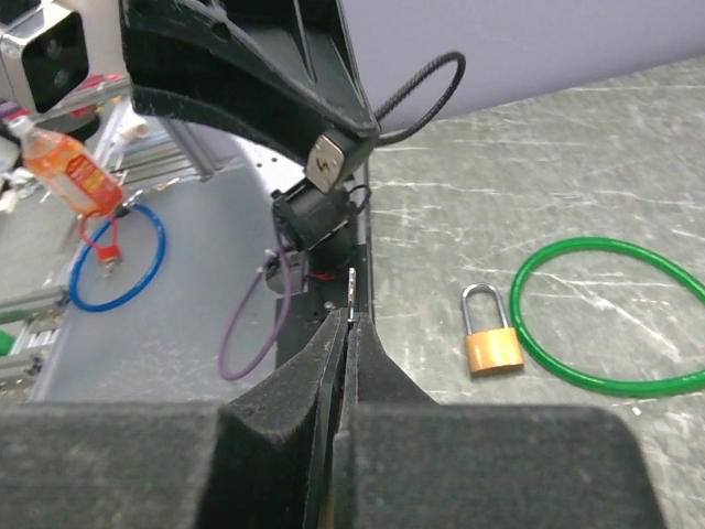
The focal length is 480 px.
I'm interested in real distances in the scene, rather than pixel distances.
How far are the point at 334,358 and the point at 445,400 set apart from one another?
0.44 metres

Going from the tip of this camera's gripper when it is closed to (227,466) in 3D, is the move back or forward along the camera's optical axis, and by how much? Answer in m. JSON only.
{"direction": "back", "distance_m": 0.113}

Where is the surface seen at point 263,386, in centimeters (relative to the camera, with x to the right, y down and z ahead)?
(-1.6, 2.3, 8.9)

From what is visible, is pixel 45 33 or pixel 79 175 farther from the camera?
pixel 79 175

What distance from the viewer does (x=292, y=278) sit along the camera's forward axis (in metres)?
0.67

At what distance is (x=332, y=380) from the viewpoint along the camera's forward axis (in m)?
0.09

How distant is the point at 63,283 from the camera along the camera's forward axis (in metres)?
0.83

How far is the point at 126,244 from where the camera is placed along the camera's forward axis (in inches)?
32.80

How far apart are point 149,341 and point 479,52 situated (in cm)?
65.8

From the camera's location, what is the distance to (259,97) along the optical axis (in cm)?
25.6

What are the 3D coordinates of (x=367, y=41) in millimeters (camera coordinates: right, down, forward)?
(23, -339, 723)

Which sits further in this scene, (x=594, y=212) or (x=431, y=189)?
(x=431, y=189)

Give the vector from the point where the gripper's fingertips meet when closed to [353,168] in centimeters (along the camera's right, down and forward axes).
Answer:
(0.1, -6.6, 8.7)

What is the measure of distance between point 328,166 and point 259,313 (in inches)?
17.62

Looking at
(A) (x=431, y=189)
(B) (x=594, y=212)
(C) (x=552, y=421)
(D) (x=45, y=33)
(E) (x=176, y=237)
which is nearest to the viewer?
(C) (x=552, y=421)

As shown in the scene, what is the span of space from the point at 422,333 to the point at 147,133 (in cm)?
81.0

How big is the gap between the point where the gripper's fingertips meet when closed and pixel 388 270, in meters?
0.49

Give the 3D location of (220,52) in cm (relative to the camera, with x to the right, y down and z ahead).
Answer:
(-6.1, -9.8, 22.2)

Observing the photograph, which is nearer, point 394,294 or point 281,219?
point 281,219

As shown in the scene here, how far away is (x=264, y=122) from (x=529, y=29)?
24.29 inches

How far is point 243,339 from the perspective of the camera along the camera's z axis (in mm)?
635

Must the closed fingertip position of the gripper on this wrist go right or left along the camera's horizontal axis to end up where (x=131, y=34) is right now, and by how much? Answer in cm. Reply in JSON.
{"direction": "left", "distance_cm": 10.4}

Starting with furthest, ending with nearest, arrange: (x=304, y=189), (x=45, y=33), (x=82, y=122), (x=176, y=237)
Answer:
(x=82, y=122), (x=176, y=237), (x=304, y=189), (x=45, y=33)

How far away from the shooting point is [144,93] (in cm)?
24.7

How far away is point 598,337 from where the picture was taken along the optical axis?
1.634 ft

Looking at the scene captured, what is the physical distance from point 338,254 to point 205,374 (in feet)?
0.76

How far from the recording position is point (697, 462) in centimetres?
40.8
